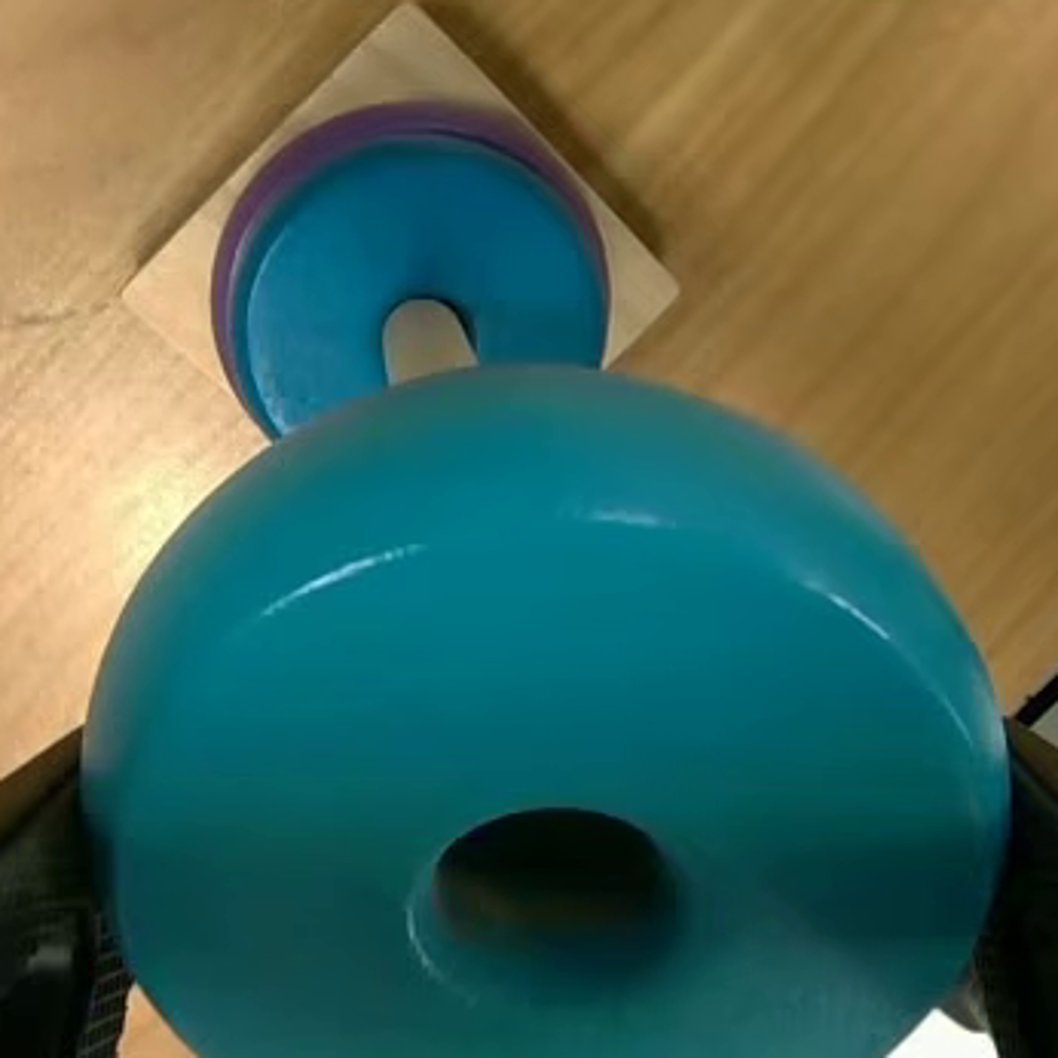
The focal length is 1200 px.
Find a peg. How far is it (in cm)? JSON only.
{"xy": [429, 340], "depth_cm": 19.8}
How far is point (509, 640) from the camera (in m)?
0.071
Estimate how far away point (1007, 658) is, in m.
0.324
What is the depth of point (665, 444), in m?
0.076
